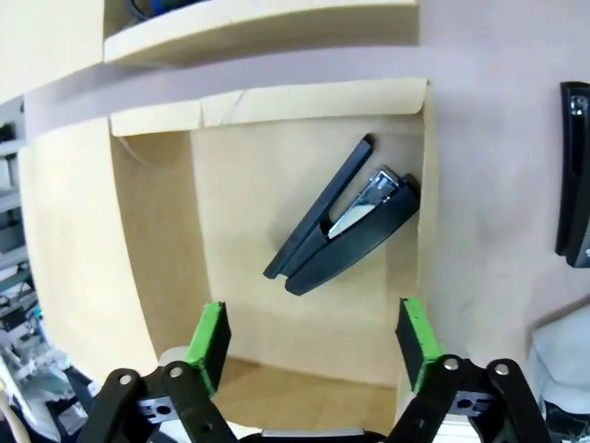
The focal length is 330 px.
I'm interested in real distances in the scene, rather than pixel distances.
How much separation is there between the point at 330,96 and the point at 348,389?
0.784 feet

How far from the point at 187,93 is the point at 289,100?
147mm

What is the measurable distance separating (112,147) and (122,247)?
6.8 centimetres

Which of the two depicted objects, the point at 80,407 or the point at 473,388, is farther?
the point at 80,407

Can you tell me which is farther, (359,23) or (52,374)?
(52,374)

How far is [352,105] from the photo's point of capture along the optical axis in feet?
0.439

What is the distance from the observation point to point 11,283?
65.87 inches

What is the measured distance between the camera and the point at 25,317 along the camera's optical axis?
4.538ft

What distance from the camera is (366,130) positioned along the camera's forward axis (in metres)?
0.213

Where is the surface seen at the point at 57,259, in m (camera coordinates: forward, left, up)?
(0.252, 0.217, -0.029)

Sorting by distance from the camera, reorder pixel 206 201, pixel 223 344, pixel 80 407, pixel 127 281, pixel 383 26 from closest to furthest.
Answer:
pixel 223 344
pixel 383 26
pixel 127 281
pixel 206 201
pixel 80 407

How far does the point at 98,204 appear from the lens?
0.204m

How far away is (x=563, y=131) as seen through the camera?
0.538 ft

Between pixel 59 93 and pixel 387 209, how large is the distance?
382mm

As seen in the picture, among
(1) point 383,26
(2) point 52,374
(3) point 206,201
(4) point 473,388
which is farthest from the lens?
(2) point 52,374

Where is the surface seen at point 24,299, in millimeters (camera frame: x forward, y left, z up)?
(1530, 1639, -434)

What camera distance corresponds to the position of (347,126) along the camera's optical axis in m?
0.217

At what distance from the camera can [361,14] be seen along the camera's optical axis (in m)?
0.128

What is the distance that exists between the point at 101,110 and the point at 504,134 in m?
0.354

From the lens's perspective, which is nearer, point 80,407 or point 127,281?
point 127,281

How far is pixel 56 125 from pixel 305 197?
0.324 metres

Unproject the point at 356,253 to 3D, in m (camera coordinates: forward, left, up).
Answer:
(0.216, -0.040, -0.017)

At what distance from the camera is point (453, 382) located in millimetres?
84
